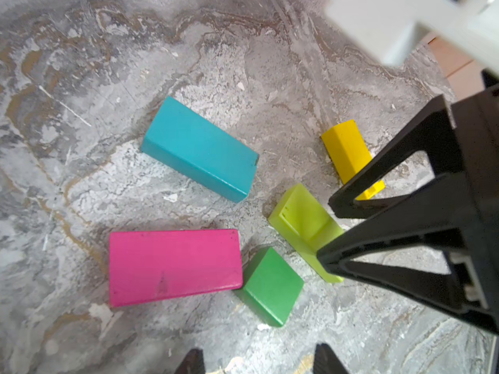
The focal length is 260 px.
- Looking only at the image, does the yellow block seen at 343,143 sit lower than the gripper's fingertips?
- No.
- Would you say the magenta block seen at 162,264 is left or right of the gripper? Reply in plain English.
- In the photo, the magenta block seen at 162,264 is found to the left of the gripper.
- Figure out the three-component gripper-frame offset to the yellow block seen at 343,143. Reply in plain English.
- Relative to the jaws and in their own frame, the yellow block seen at 343,143 is 6.5 cm right, 3.7 cm up and 13.9 cm forward.
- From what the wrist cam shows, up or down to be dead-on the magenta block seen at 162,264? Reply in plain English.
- To line up on the magenta block seen at 162,264, the camera view shows the gripper should go up.
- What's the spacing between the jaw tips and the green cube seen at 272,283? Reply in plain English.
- The green cube seen at 272,283 lies roughly 4.8 cm from the fingertips.
